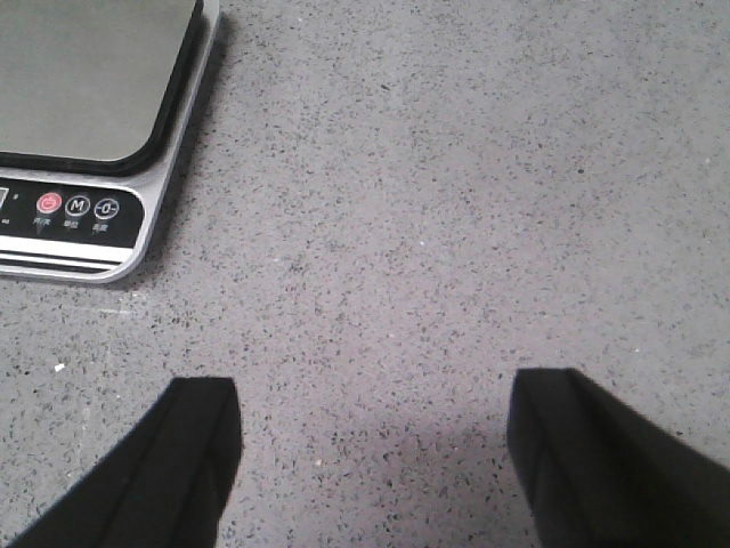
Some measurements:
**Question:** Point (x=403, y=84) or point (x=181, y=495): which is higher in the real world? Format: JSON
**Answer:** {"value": "point (x=181, y=495)"}

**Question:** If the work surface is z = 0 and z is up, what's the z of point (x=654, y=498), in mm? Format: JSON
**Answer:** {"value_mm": 182}

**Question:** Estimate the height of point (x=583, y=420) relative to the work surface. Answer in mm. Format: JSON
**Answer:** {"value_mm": 168}

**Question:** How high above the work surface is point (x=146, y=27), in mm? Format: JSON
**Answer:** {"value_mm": 37}

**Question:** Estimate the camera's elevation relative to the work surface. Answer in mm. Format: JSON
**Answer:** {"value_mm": 260}

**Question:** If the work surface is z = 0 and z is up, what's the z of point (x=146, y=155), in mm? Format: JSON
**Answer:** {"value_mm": 31}

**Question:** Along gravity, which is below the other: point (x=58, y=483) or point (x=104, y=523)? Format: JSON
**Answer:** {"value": "point (x=58, y=483)"}

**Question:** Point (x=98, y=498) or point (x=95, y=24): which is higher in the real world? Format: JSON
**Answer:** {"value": "point (x=98, y=498)"}

